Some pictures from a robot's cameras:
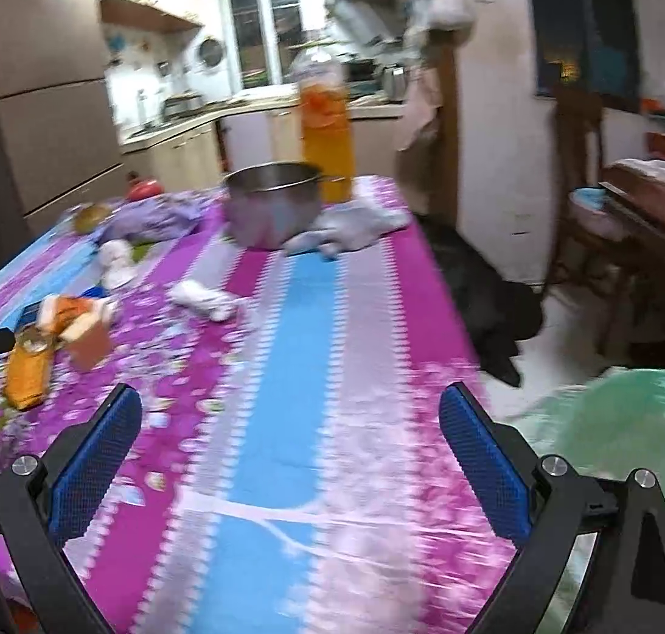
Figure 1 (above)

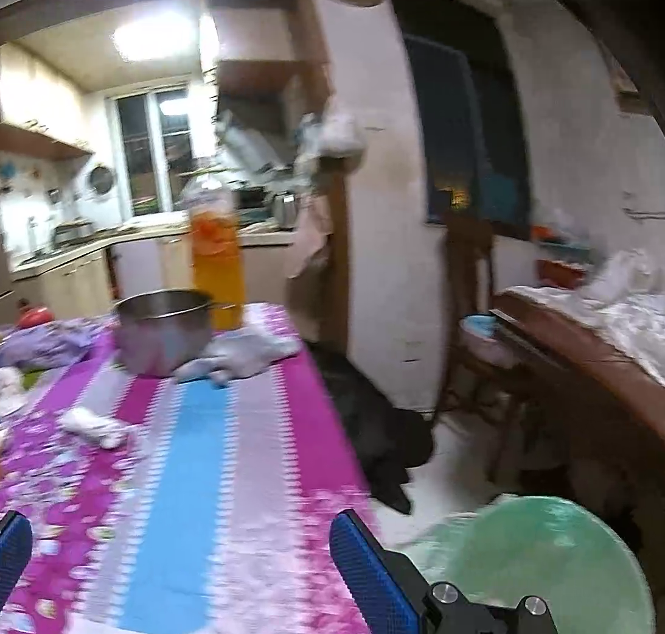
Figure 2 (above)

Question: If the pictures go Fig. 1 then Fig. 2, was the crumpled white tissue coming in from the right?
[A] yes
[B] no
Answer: [A]

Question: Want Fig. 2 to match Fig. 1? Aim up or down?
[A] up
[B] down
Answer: [B]

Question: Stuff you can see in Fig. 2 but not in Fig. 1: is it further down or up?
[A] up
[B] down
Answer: [A]

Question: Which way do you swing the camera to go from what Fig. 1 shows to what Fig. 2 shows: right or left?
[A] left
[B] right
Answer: [B]

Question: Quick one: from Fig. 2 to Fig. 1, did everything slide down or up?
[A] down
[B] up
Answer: [B]

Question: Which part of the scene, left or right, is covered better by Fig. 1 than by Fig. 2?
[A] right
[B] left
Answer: [B]

